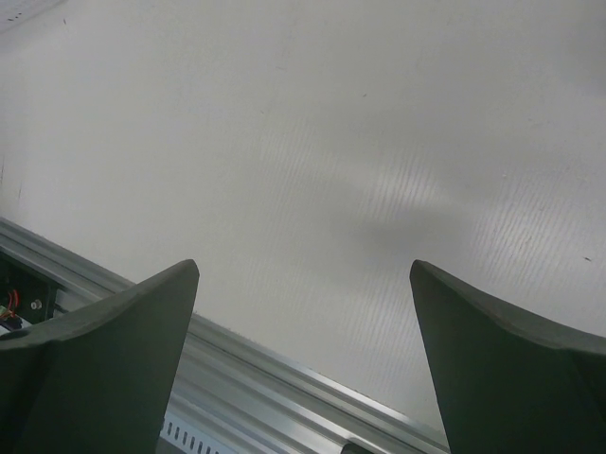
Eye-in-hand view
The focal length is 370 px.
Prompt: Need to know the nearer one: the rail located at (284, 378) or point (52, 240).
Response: The rail located at (284, 378).

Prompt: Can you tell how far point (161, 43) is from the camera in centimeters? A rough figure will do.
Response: 39 centimetres.

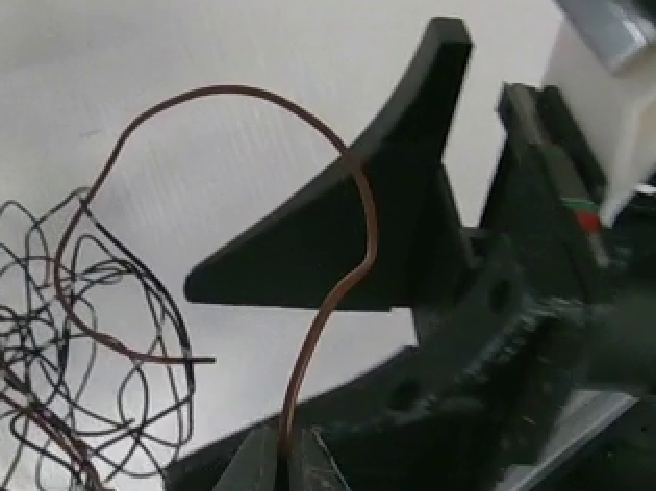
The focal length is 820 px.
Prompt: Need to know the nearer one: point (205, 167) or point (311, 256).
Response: Point (311, 256).

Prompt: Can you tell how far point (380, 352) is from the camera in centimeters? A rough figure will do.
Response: 48 centimetres.

